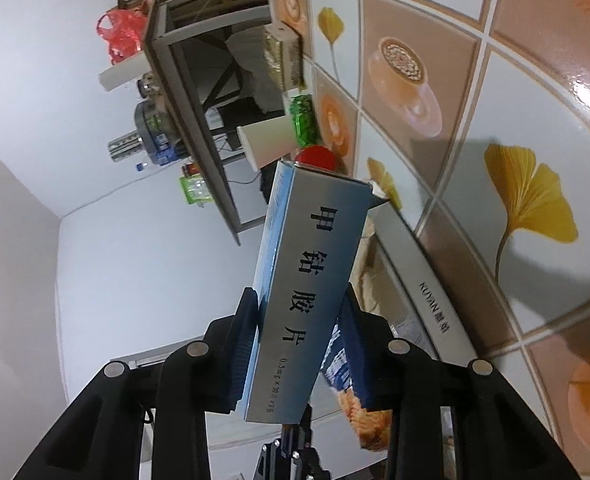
What's farther from the viewpoint: the spot at pixel x=322, y=14 or the spot at pixel x=164, y=185?
The spot at pixel x=164, y=185.
Which of the two, the spot at pixel x=308, y=34 or the spot at pixel x=413, y=196, is further from the camera?
The spot at pixel x=308, y=34.
Does the camera see the spot at pixel x=69, y=200 from a shorter distance than the spot at pixel x=242, y=425? (yes/no)
No.
